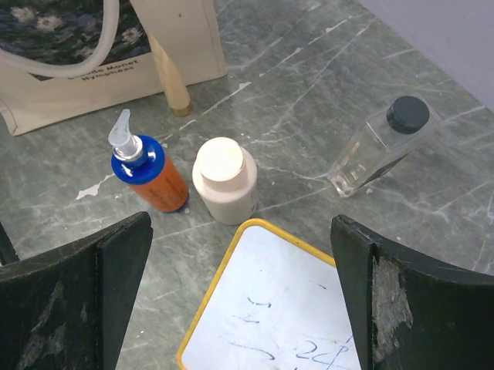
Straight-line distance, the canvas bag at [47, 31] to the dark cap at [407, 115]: 15.7 in.
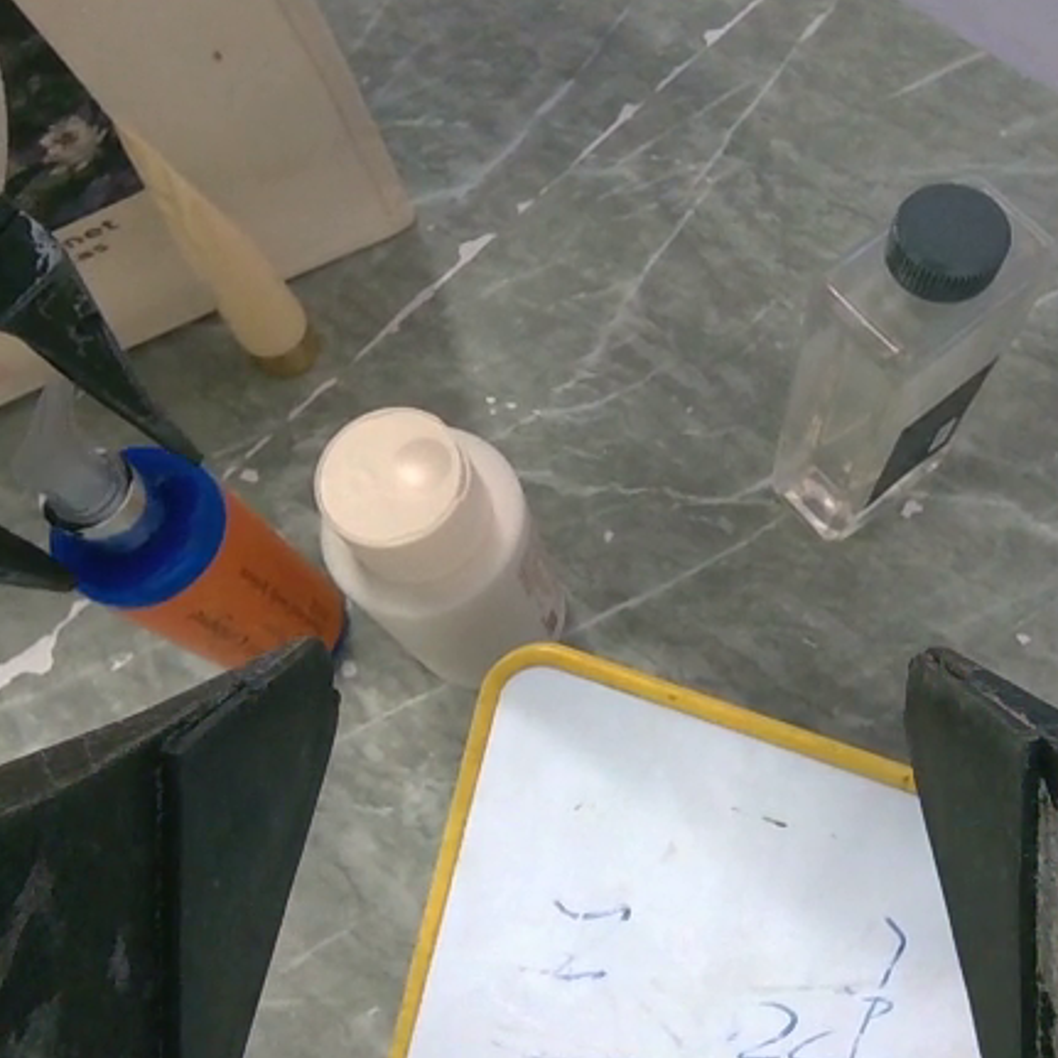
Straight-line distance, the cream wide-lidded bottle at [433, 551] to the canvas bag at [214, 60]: 10.2 in.
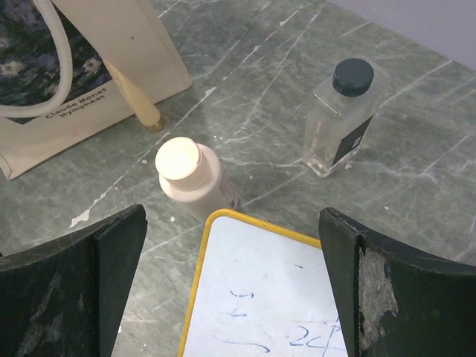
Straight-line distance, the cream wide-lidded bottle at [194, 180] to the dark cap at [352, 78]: 7.0 in.
